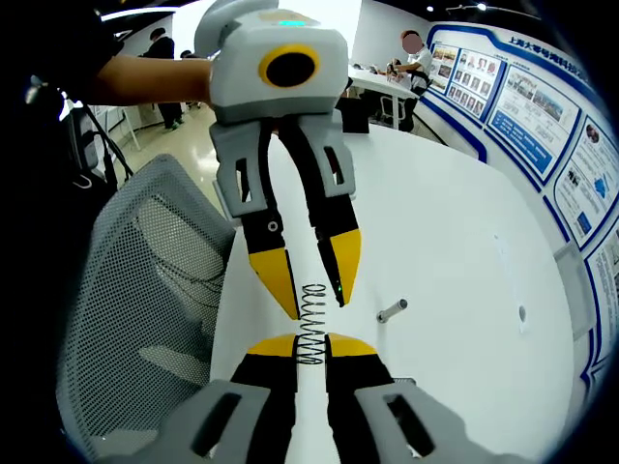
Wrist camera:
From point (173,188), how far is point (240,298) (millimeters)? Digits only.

162

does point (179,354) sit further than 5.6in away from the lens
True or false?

True.

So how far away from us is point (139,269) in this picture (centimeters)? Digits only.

16.7

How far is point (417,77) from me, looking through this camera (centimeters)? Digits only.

162.1

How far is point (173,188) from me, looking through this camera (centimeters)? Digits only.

20.2

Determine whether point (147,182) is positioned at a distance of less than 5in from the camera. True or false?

False.

